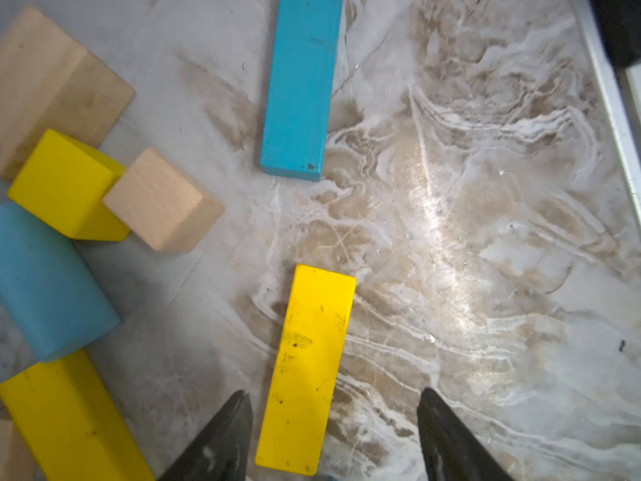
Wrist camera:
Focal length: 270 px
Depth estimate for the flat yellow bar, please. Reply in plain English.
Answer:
Roughly 12.5cm from the viewpoint.
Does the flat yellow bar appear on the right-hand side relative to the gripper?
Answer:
no
